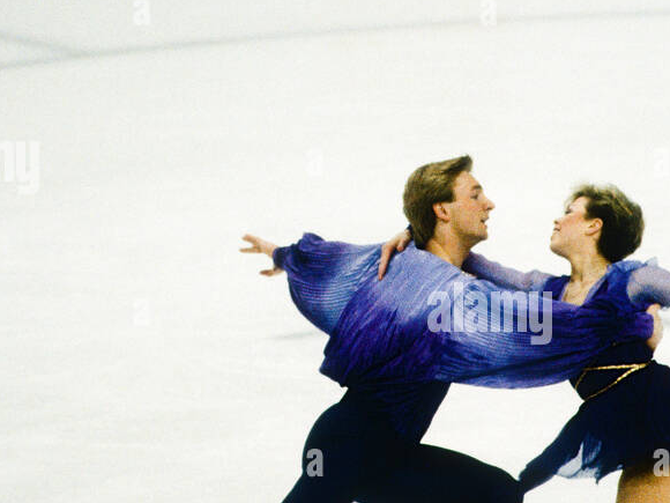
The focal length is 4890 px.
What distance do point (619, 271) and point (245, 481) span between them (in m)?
4.38

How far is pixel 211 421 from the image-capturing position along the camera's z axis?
18107mm

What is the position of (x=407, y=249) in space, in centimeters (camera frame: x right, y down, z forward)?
(19, -1, 1304)

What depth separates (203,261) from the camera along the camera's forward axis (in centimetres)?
2291

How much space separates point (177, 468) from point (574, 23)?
1629cm

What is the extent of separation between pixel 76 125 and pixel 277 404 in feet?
33.4

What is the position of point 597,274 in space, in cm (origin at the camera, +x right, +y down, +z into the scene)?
(70, 6, 1304)

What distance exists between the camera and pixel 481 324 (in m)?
12.6

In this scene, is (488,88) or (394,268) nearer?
(394,268)

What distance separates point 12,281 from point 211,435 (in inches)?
187

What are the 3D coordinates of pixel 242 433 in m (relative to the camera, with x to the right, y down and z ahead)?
(-0.34, 0.66, 17.82)

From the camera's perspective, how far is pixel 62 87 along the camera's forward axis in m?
30.2

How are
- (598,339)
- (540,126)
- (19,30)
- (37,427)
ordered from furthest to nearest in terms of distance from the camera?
(19,30), (540,126), (37,427), (598,339)

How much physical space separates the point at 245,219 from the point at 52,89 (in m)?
5.83

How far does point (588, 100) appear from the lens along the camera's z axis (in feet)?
94.3

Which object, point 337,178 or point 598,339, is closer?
point 598,339

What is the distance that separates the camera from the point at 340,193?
25.0 meters

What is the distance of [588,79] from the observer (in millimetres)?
29812

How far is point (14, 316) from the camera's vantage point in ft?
69.5

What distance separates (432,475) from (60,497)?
3667 millimetres

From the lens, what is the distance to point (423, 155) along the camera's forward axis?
26362mm

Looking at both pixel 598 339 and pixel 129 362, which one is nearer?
pixel 598 339

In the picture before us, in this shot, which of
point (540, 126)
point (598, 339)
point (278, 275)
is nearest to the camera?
point (598, 339)
